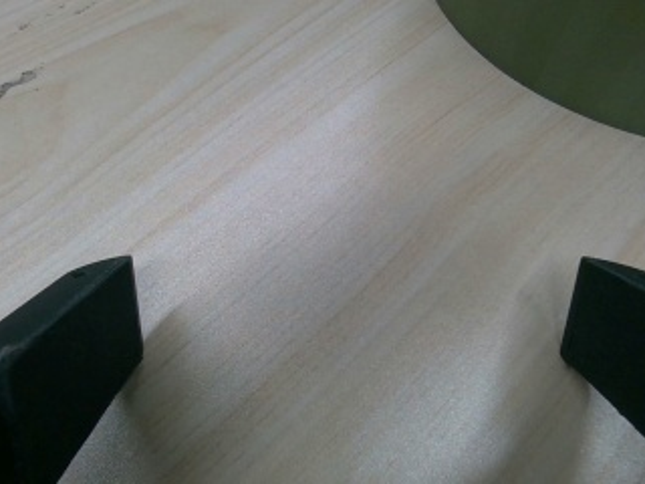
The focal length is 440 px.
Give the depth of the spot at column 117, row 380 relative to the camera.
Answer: Somewhere near 7.6 centimetres.
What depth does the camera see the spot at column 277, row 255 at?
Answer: Roughly 10.8 centimetres from the viewpoint.
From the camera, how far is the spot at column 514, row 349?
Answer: The camera is 9.9 centimetres from the spot at column 514, row 349.
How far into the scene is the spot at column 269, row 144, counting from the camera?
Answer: Around 12.3 centimetres.
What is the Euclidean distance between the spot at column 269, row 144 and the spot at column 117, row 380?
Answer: About 7.3 centimetres, straight-line.
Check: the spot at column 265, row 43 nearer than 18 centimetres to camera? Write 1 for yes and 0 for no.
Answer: 1
